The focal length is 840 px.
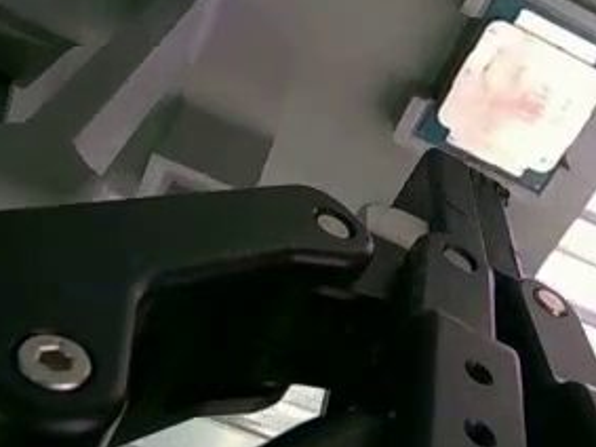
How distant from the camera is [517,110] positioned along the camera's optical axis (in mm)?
256

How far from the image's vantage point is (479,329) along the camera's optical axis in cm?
10.6

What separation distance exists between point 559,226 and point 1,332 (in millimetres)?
247

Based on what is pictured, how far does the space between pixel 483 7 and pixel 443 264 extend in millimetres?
145

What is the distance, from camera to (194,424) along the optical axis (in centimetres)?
37.6

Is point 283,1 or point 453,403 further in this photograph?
point 283,1

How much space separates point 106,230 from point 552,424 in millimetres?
59

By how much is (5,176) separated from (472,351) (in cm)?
9.0

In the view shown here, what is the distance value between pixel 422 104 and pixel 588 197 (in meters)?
0.072

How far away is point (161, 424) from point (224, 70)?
0.189 metres

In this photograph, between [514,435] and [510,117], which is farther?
[510,117]

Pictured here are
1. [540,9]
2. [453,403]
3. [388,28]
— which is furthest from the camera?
[388,28]

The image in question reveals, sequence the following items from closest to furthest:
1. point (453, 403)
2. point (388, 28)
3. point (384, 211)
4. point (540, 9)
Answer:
point (453, 403) < point (384, 211) < point (540, 9) < point (388, 28)

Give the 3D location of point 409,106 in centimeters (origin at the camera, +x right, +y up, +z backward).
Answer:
(3.6, 3.7, -26.4)

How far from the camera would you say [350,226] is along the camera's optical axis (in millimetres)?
121

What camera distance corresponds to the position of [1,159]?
0.495ft

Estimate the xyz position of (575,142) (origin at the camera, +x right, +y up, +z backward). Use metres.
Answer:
(0.094, 0.027, -0.273)

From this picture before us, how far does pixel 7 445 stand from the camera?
6.9 centimetres

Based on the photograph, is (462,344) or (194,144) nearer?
(462,344)

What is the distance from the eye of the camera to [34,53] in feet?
0.912

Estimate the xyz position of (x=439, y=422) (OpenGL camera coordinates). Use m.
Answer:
(0.014, -0.020, -0.082)

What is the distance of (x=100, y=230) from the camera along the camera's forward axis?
0.095 metres

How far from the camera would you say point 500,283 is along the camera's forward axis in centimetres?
13.2
